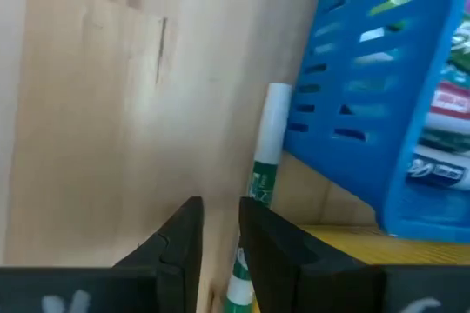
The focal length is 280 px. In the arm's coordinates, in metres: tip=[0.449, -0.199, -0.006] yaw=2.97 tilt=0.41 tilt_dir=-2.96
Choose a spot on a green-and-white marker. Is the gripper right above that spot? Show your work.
Green-and-white marker: pixel (261, 188)
Spot straight below the gripper: (217, 203)
Error right in the picture ~ 0.015 m
Error up in the picture ~ 0.007 m
Picture right, in the arm's axes = (cos(yaw), sin(yaw)) = (cos(2.97), sin(2.97)) = (-0.985, 0.171)
Picture up, in the arm's axes = (-sin(yaw), cos(yaw)) = (-0.171, -0.985)
Move = error right * picture right + error up * picture up = 0.015 * (-0.985, 0.171) + 0.007 * (-0.171, -0.985) = (-0.016, -0.004) m
Target = tip + move = (0.449, -0.199) + (-0.016, -0.004) = (0.433, -0.203) m
Length of the move = sqrt((-0.016)**2 + (-0.004)**2) = 0.016 m
Lined up (within 0.02 m)? 0.016 < 0.02, so yes
